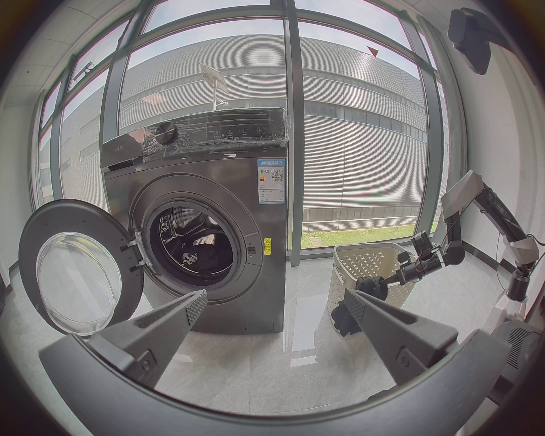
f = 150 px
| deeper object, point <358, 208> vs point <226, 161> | Point <358, 208>. |
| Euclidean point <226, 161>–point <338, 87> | 104.4 centimeters. |
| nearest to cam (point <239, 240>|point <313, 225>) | Point <239, 240>. |
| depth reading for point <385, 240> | 123.7 centimeters. |
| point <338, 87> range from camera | 76.5 centimeters. |
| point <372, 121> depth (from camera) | 86.0 centimeters. |
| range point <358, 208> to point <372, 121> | 68.8 centimeters. |
